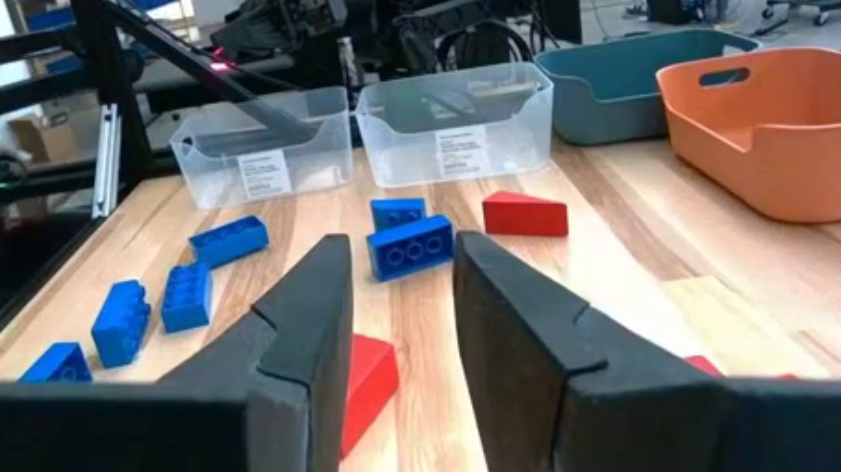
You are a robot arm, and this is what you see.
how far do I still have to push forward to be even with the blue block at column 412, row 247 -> ~30.7 centimetres.
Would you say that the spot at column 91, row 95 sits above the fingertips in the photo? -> Yes.
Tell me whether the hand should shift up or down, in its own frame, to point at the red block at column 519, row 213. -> Down.
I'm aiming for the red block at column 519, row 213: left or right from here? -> Right.
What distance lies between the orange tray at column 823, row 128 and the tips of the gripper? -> ~40.9 centimetres.
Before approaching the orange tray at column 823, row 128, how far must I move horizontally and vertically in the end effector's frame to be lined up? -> Right 29.9 centimetres / down 6.0 centimetres.
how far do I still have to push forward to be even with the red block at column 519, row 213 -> ~33.8 centimetres.
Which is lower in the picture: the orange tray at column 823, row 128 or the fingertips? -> The fingertips.
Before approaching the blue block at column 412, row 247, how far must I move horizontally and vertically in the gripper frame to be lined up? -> Right 4.2 centimetres / down 16.5 centimetres.
